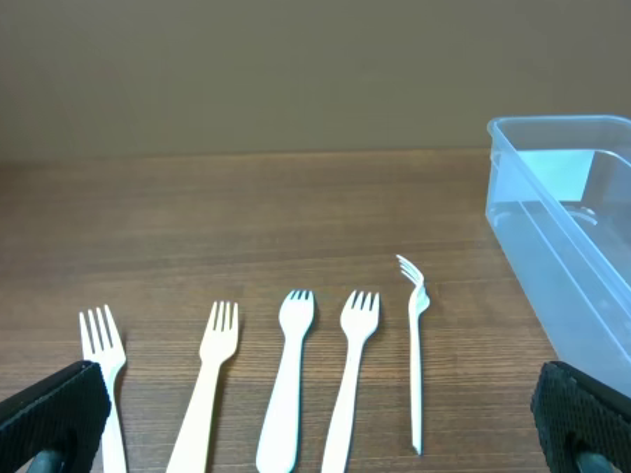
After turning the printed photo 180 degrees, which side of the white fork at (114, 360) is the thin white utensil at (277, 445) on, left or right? Left
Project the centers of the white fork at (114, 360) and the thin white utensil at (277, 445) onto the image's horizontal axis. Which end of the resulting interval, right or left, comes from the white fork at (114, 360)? Left
